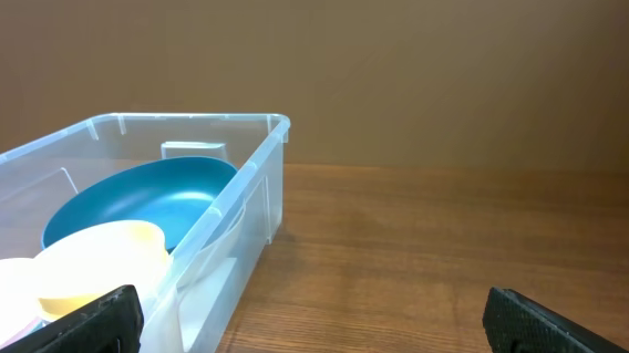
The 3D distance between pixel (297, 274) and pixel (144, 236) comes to 0.180 m.
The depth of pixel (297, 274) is 0.382 m.
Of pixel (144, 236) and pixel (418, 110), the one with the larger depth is pixel (418, 110).
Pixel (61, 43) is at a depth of 0.621 m.
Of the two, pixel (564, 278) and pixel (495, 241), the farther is pixel (495, 241).
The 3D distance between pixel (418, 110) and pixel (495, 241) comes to 0.247 m.
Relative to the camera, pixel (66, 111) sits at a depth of 0.681 m.
